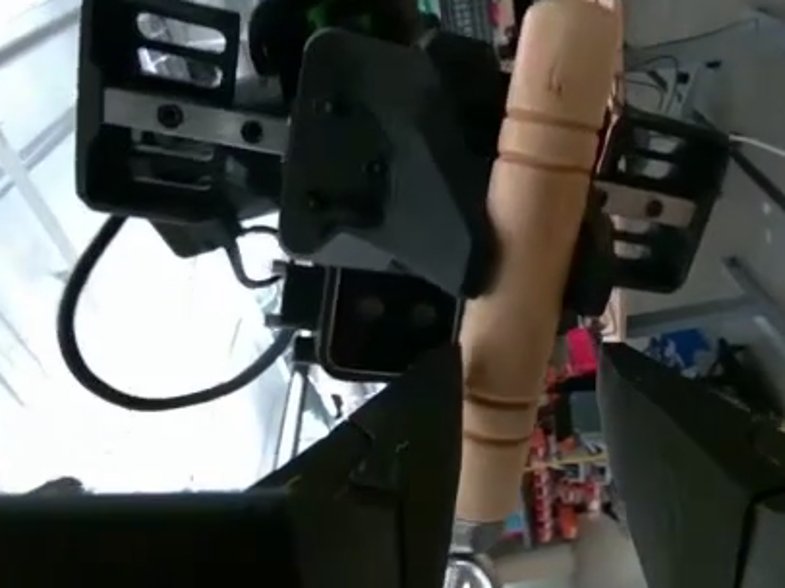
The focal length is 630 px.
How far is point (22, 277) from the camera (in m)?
3.025
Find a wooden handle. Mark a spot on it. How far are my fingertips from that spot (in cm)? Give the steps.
Where the fingertips would meet: pixel (534, 376), depth ≈ 11.0 cm
Wooden handle: pixel (573, 35), depth ≈ 9.8 cm
Ahead = object depth - fingertip depth = 9.8 - 11.0 = -1.2 cm
Right of the fingertips ≈ 0.5 cm
Down from the fingertips ≈ -5.5 cm
Straight-line distance = √(ahead² + right² + down²) = √((-1.2)² + 0.5² + (-5.5)²) = 5.7 cm
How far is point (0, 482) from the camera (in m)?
2.594
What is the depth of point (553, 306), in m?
0.109
